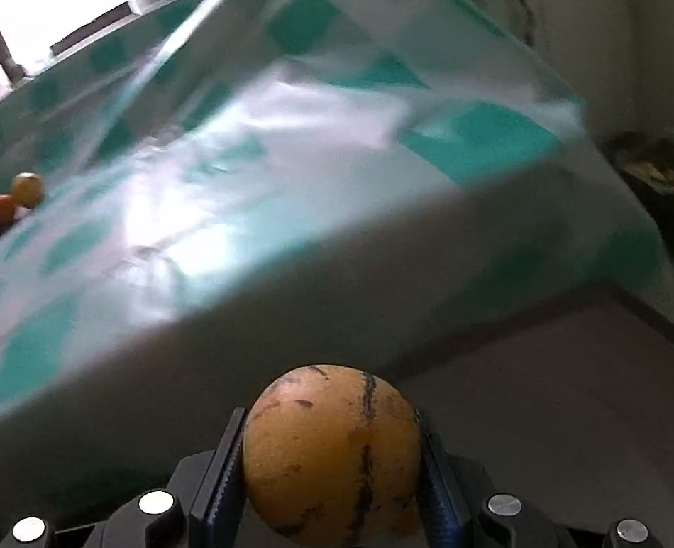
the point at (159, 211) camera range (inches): 9.1
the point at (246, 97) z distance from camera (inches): 12.7
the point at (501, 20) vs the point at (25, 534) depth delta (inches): 26.8
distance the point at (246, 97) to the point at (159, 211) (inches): 5.5
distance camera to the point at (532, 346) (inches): 10.5
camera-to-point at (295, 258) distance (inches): 5.9
